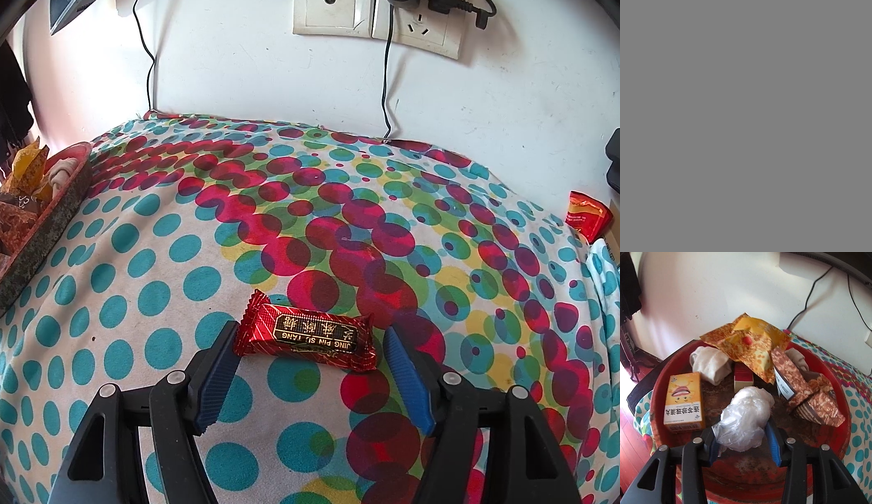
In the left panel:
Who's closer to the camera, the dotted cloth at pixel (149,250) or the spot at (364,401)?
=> spot at (364,401)
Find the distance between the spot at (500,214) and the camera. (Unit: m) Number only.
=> 0.180
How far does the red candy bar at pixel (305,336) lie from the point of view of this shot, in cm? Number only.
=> 10.6
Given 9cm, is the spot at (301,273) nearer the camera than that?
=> Nope
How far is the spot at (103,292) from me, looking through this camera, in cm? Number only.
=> 13.2
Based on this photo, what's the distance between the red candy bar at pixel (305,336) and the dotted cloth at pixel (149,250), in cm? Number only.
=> 12.8
